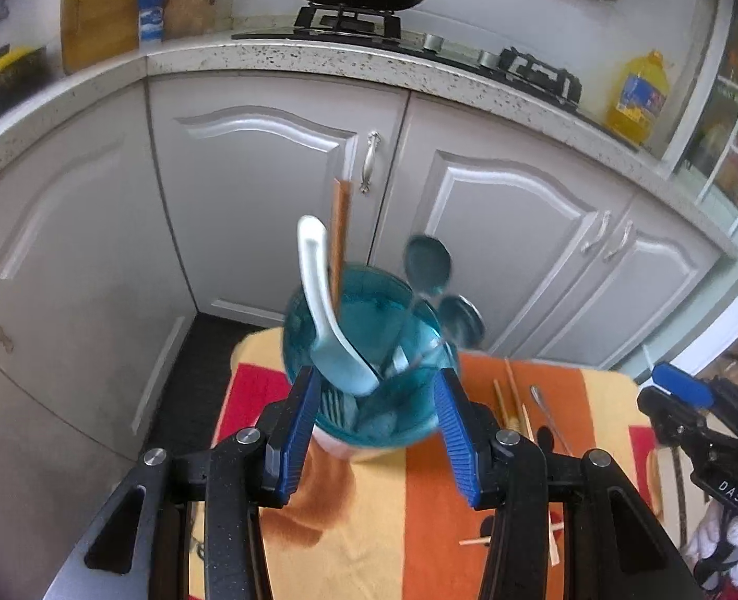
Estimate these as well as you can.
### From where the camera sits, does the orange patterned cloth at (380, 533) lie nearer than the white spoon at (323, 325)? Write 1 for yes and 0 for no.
0

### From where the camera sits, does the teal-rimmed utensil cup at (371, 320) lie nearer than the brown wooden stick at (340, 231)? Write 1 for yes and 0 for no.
0

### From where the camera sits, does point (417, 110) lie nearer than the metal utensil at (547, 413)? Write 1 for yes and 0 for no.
0

